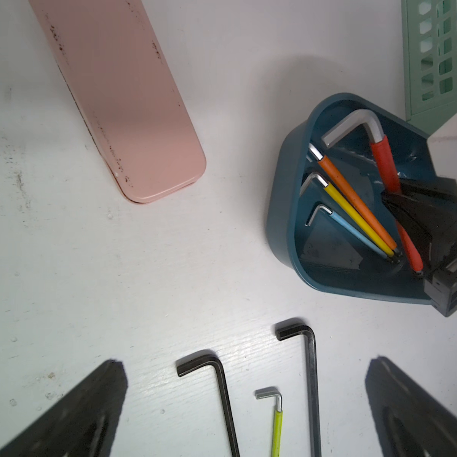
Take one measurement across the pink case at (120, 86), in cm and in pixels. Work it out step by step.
Physical span ~ 6.9 cm
Opposite edges: (78, 106), (167, 65)
Apparent span = sqrt((167 - 78)**2 + (106 - 65)**2) = 98 px
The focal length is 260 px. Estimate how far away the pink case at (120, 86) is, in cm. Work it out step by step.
Distance = focal length * physical span / apparent span = 260 * 6.9 / 98 = 18.3 cm
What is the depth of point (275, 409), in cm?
28.7
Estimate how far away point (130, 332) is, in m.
0.222
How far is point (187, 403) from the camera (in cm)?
24.6
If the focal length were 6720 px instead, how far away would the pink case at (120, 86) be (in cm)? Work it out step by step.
Distance = focal length * physical span / apparent span = 6720 * 6.9 / 98 = 473.1 cm
